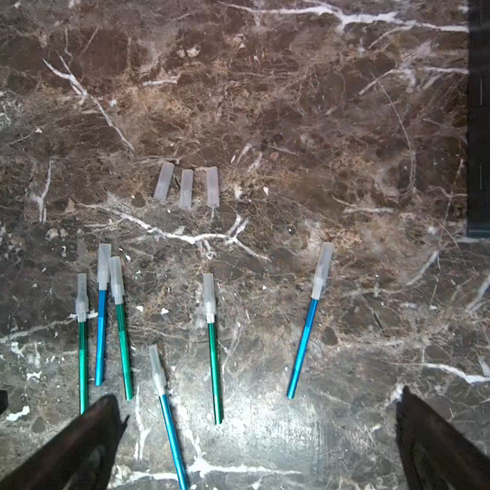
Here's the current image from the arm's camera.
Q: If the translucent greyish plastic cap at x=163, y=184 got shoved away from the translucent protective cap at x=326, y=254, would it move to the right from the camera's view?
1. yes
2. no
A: 2
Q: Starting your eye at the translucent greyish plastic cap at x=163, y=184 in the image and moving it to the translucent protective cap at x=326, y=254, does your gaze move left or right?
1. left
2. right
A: 2
